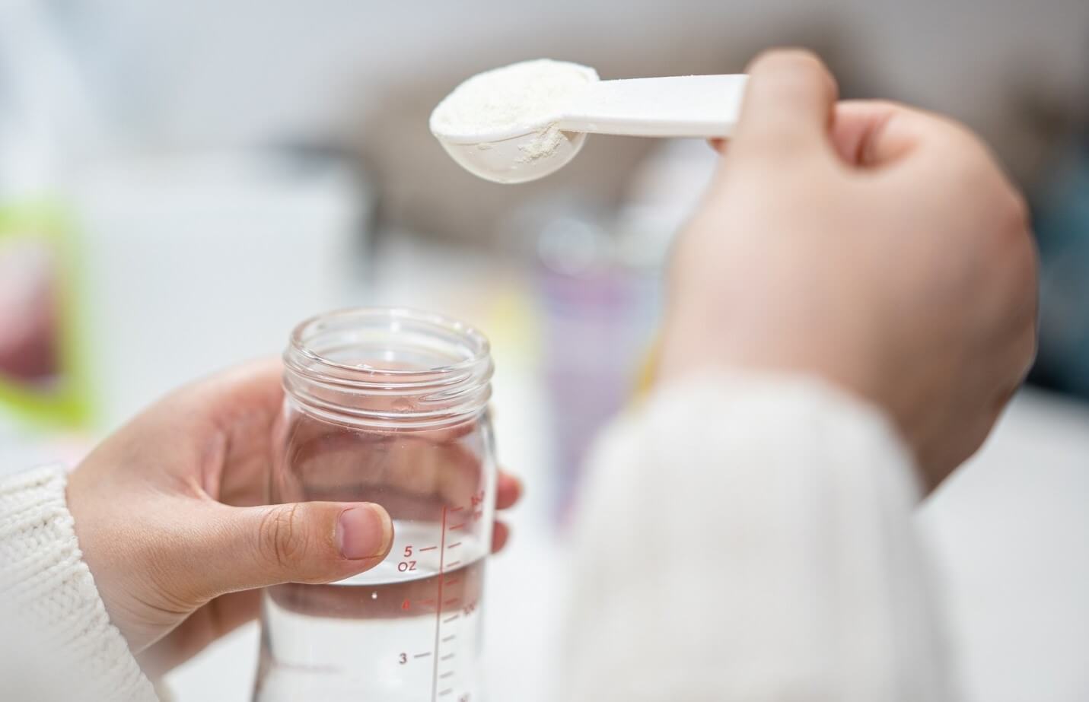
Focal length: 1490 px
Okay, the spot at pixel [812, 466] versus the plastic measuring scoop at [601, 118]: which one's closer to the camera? Pretty sure it's the spot at pixel [812, 466].
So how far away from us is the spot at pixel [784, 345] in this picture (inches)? Maybe 11.4 inches.
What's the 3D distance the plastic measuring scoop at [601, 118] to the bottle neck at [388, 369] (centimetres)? I'd say 9.2 centimetres.
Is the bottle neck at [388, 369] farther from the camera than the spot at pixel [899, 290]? Yes
